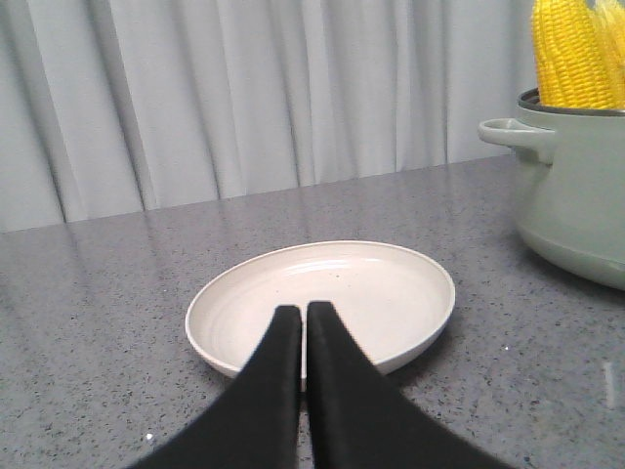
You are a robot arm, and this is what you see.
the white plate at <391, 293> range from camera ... 39.0 centimeters.
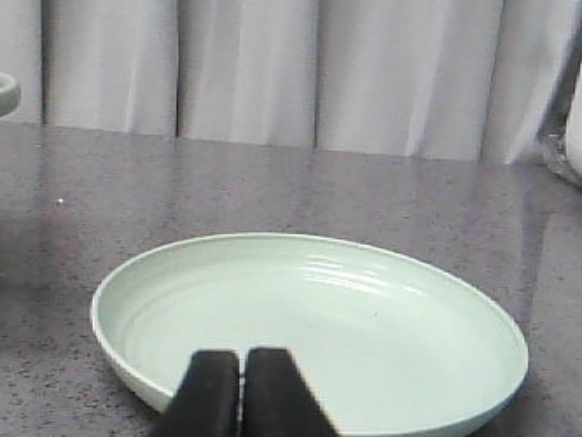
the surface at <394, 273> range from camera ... 48.3 centimeters.
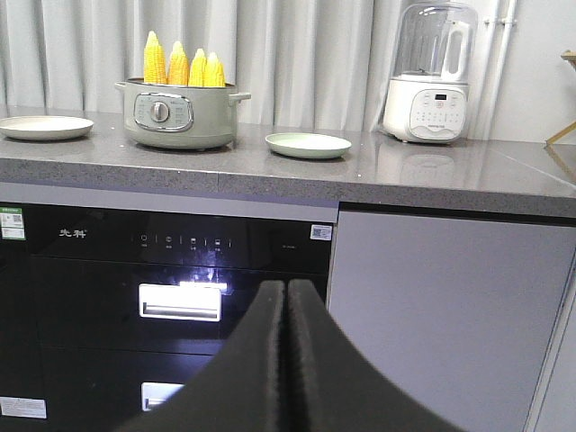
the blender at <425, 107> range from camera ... 120.2 centimeters.
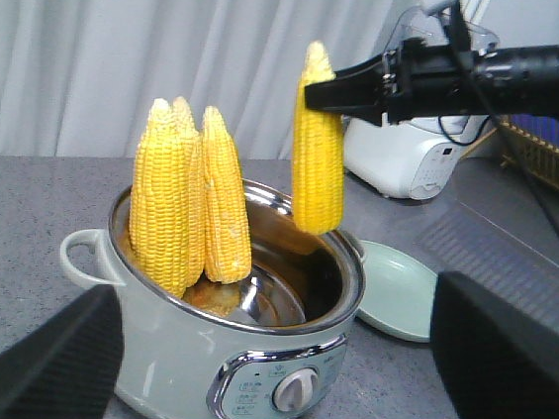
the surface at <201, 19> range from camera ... 75.5 centimeters.
